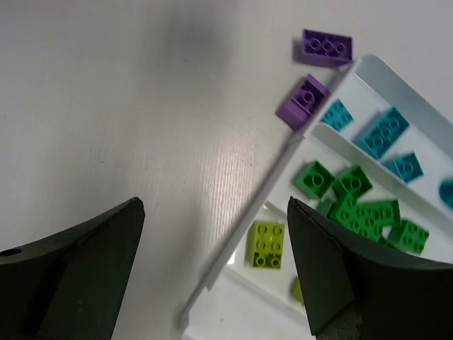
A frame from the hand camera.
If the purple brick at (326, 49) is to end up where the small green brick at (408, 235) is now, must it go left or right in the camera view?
right
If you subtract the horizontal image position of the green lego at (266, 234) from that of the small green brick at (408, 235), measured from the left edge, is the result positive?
yes
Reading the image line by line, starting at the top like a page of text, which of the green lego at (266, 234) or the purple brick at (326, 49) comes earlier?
the purple brick
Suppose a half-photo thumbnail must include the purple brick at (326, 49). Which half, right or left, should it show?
right
